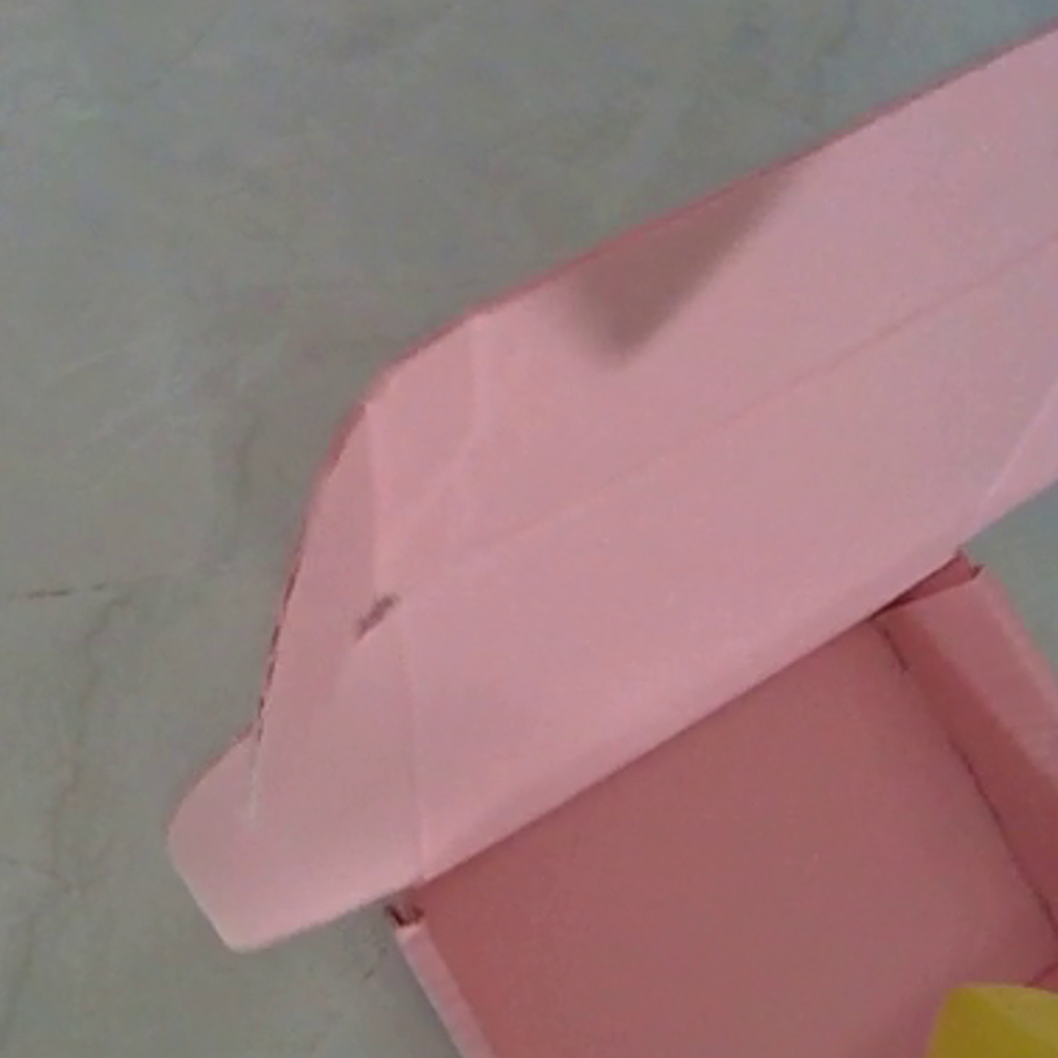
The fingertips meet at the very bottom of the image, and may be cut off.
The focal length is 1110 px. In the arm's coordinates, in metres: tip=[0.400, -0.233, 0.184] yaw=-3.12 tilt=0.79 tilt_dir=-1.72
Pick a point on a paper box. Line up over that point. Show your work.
Paper box: at (702, 770)
Where the gripper would land: (290, 1019)
Gap right in the image ≈ 0.102 m
Gap up in the image ≈ 0.058 m
Image right, in the arm's axes = (cos(yaw), sin(yaw)) = (cos(-3.12), sin(-3.12)) = (-1.000, -0.022)
Image up, in the arm's axes = (-sin(yaw), cos(yaw)) = (0.022, -1.000)
Move = gap right · image right + gap up · image up = 0.102 · (-1.000, -0.022) + 0.058 · (0.022, -1.000) = (-0.101, -0.060) m
Goal = tip + move = (0.400, -0.233) + (-0.101, -0.060) = (0.299, -0.293) m
Length of the move = √((-0.101)² + (-0.060)²) = 0.117 m
Lined up before moving (within 0.02 m)? 0.117 ≥ 0.02, so no
